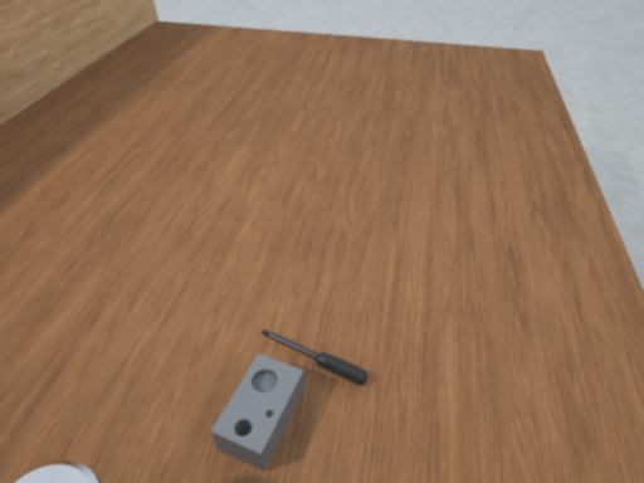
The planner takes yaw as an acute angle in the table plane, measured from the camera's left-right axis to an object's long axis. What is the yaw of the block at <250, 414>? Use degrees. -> 67°
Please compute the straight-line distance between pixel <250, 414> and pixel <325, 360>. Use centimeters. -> 9.7 cm
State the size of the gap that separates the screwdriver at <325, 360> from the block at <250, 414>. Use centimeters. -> 2.7 cm
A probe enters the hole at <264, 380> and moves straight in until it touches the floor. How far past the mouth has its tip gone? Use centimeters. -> 0.8 cm
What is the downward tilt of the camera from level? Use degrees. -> 43°
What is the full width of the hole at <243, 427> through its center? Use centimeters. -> 1.5 cm
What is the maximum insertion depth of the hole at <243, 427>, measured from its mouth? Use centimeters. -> 1.8 cm
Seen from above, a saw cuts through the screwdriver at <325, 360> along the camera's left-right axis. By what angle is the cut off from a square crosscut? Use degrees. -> 62°
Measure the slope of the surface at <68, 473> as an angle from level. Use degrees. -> 2°
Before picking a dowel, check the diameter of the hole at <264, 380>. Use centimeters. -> 2.4 cm
